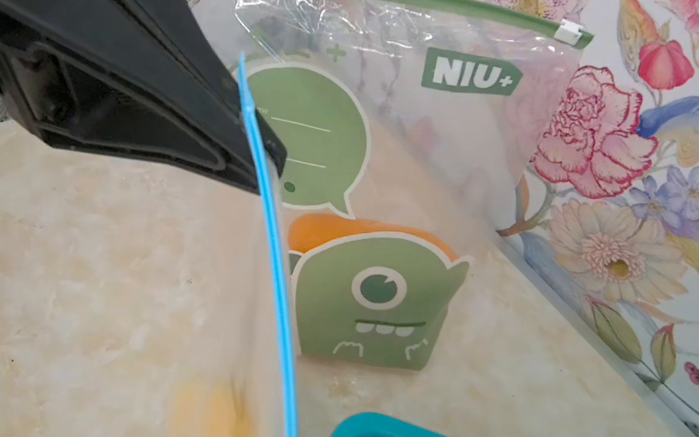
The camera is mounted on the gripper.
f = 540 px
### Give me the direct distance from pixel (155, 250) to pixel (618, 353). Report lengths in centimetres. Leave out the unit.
50.3

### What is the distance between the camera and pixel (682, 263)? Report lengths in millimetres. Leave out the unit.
516

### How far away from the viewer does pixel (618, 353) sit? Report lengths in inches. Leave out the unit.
23.8

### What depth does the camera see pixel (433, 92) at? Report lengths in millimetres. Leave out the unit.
368

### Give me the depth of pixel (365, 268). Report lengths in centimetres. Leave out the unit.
41.9

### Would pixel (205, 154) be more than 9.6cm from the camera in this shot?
Yes

